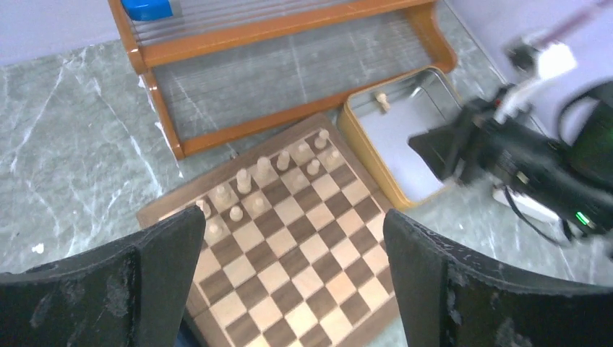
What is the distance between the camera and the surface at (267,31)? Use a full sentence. Looking through the camera, the surface at (267,31) is about 33.5 cm away.
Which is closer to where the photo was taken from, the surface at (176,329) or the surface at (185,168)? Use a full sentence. Checking the surface at (176,329) against the surface at (185,168), the one with less depth is the surface at (176,329).
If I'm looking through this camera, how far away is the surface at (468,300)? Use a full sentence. The camera is separated from the surface at (468,300) by 7.1 cm.
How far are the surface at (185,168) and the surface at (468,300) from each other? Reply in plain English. Straight-line distance, the surface at (185,168) to the surface at (468,300): 41.6 cm.
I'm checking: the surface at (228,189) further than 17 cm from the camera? Yes
